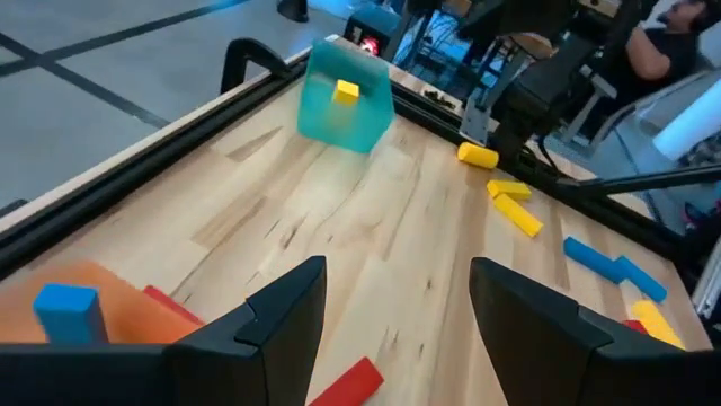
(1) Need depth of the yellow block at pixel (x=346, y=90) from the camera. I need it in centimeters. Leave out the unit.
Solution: 49.1
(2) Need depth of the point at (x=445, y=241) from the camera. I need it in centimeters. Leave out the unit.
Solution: 45.6
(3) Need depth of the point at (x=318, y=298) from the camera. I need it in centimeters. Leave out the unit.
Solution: 9.1
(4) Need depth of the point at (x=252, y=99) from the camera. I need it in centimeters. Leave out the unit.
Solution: 48.9
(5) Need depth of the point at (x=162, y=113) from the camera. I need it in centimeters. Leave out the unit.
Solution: 161.9
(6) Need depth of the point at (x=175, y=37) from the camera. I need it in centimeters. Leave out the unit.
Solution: 208.9
